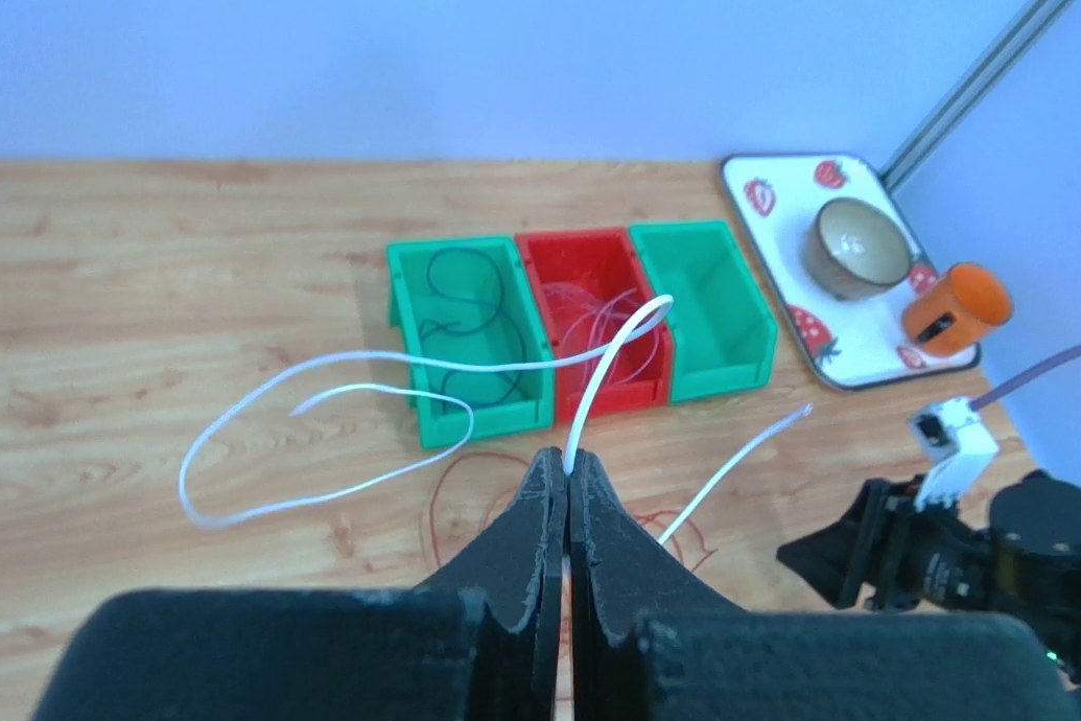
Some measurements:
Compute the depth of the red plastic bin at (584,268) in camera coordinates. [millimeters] 718 millimeters
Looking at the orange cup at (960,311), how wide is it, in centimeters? 7.9 centimeters
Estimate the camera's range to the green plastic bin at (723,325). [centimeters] 74.5 centimeters
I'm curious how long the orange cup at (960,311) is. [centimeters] 11.7 centimeters
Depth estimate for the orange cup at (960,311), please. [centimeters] 75.8 centimeters
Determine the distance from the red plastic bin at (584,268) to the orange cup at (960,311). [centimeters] 42.8 centimeters
